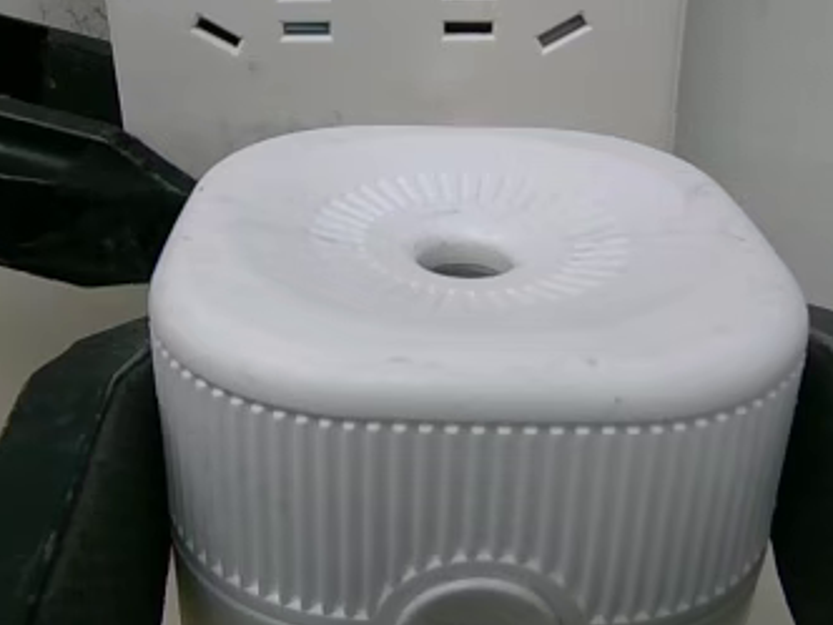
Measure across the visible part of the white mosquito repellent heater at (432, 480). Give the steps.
Real size ~ 4.9 cm
Edges: (169, 480), (779, 480)
Apparent size = 779 - 169 = 610 px
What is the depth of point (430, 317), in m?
0.076
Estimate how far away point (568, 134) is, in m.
0.118
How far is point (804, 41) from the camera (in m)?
0.159
